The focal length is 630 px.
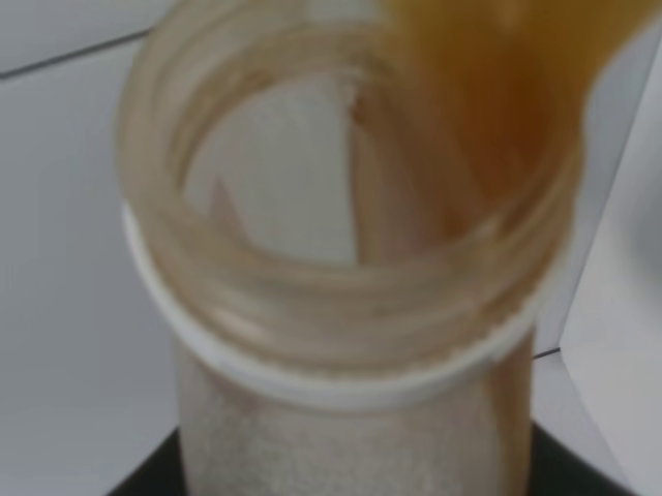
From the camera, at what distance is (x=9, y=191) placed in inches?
9.93

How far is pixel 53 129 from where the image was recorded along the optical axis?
0.797 ft

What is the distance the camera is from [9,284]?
0.28m

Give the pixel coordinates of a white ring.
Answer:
[341,388]

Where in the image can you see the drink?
(486, 93)

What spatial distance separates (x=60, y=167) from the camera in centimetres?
25.3

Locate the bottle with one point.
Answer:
[352,342]

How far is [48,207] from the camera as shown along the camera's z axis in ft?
0.86
